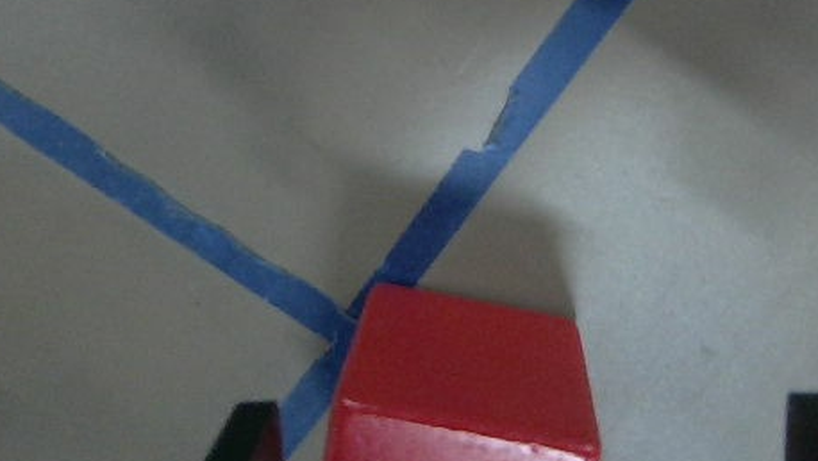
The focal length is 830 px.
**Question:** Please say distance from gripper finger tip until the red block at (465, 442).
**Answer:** It measures 0.017 m.

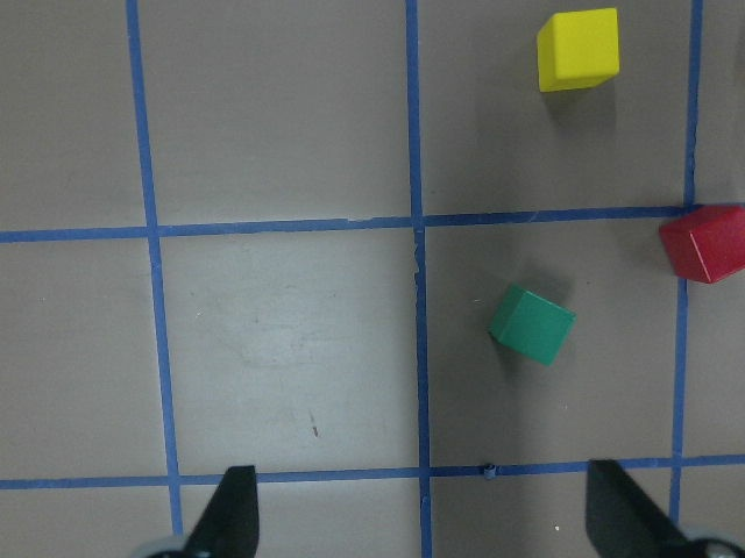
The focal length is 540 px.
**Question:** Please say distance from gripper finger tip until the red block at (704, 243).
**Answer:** It measures 0.385 m.

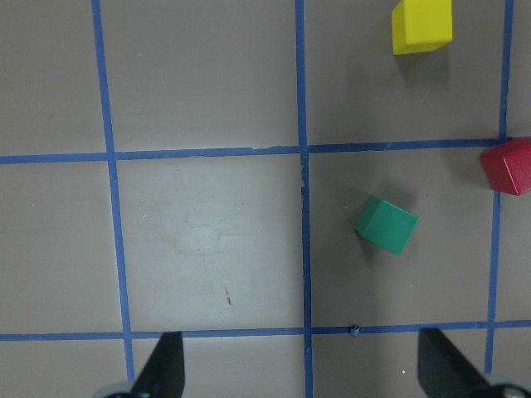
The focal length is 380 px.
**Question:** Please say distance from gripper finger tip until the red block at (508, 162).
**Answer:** It measures 0.378 m.

